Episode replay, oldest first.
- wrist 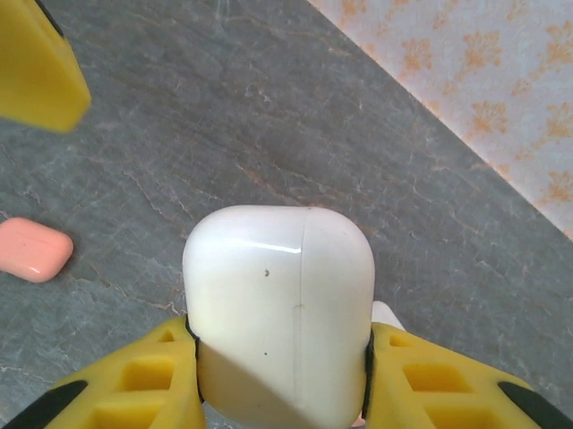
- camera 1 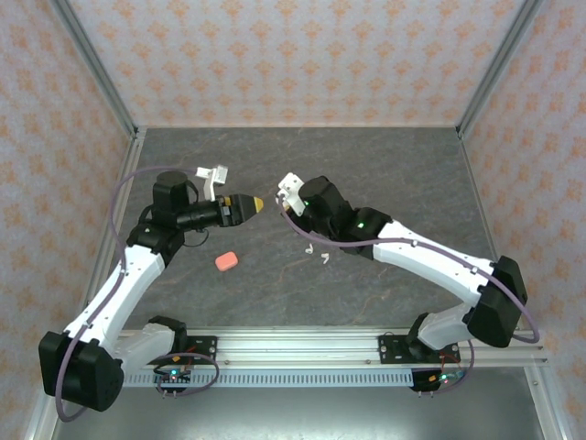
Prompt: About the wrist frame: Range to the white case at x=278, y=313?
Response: 7.3 cm

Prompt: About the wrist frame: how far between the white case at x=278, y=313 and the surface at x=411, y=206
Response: 39.4 cm

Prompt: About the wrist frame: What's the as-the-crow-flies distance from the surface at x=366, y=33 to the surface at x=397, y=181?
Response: 28.5 cm

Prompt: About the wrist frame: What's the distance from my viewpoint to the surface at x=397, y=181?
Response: 44.8 cm

